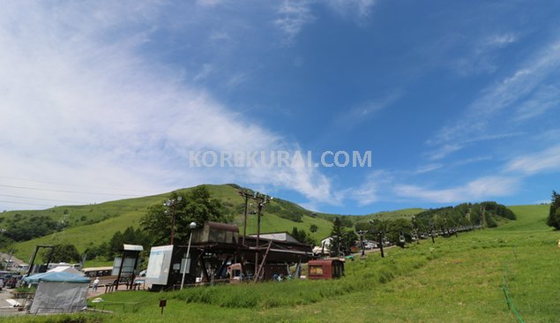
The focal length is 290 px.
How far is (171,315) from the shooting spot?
1434 centimetres

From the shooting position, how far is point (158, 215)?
4966cm

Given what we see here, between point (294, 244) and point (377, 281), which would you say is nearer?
point (377, 281)

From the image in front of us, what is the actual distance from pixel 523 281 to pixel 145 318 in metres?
23.5

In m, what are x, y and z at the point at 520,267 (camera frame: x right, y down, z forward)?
(20.71, 9.14, 24.92)

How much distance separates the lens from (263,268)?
31.4 meters

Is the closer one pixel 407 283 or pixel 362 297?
pixel 362 297

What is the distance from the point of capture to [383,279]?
26.6 meters

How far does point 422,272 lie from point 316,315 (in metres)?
20.8

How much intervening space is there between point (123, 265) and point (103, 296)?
7.58 meters

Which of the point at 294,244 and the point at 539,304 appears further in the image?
the point at 294,244

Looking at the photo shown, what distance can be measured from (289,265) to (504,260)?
90.3 ft

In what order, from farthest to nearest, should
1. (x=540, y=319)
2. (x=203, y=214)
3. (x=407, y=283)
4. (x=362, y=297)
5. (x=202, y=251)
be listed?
1. (x=203, y=214)
2. (x=202, y=251)
3. (x=407, y=283)
4. (x=362, y=297)
5. (x=540, y=319)

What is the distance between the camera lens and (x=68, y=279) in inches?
727

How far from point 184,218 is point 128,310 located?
3135cm

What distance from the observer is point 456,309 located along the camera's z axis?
48.3ft

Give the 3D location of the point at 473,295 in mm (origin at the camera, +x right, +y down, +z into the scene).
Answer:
(11751, 8129, 17625)

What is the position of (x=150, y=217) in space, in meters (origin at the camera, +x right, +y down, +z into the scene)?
(-22.70, 9.81, 50.72)

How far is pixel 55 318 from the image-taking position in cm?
1261

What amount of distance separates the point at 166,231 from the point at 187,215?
4303 mm

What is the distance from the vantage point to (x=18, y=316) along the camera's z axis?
13781 mm

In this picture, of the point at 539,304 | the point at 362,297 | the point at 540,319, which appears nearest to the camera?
the point at 540,319

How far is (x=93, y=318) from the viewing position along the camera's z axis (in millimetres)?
13242
